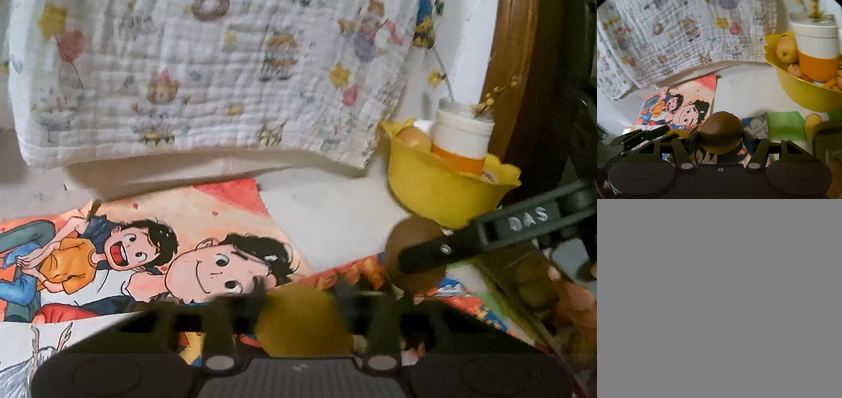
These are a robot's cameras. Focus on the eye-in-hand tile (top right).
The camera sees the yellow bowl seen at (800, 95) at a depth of six inches.
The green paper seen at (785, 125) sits seven inches from the camera.
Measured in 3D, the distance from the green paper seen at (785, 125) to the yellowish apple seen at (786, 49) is five inches.
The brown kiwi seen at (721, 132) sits five inches from the camera.
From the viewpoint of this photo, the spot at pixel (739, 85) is eleven inches away.
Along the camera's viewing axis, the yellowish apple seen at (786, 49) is six inches out.
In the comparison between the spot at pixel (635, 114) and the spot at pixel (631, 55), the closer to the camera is the spot at pixel (631, 55).
